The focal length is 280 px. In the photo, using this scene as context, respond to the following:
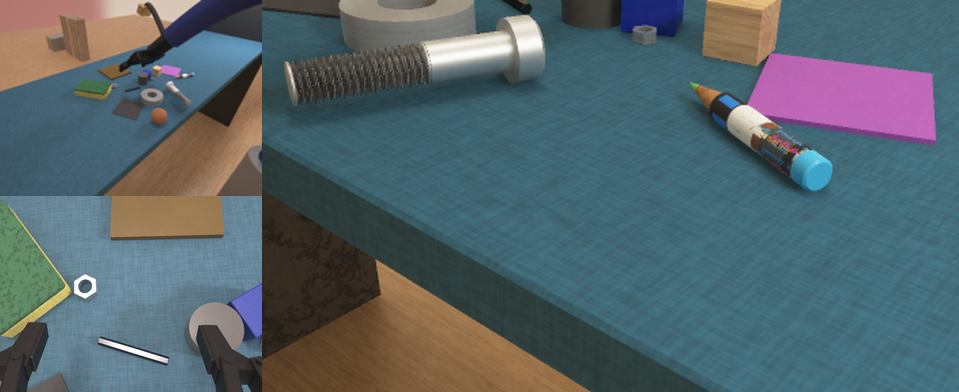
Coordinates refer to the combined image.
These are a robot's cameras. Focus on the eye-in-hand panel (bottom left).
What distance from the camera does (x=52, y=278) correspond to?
0.755 feet

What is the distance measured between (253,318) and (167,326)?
0.068 m

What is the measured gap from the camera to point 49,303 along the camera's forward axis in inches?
9.36

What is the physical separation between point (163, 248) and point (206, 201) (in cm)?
5.8

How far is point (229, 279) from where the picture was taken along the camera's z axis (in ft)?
0.804

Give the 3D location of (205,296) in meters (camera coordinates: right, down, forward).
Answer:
(0.065, 0.002, 0.243)

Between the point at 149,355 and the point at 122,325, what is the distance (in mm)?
35

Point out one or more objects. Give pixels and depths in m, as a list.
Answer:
- cylinder [218,317]: 0.203 m
- nut [81,282]: 0.249 m
- sponge [5,270]: 0.235 m
- block [259,310]: 0.205 m

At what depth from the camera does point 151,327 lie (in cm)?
24.0

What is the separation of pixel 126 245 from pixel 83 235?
0.043 m

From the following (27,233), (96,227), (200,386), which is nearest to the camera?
(200,386)

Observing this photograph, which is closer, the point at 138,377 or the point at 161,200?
the point at 138,377

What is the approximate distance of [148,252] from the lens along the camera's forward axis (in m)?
0.257

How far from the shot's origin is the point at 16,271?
23.4 centimetres

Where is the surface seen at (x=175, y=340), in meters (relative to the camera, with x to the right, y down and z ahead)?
(0.037, 0.039, 0.236)

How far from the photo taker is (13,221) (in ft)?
0.810

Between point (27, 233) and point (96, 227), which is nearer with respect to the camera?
point (27, 233)

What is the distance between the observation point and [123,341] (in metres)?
0.239
